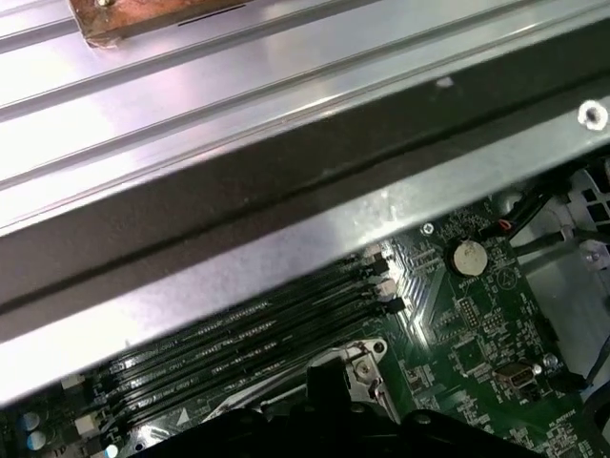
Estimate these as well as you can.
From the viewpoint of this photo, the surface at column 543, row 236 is 23.9 cm away.
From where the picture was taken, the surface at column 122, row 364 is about 18.0 cm away.
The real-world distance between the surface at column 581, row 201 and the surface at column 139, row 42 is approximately 29.1 cm.
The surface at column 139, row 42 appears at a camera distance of 22.7 cm.
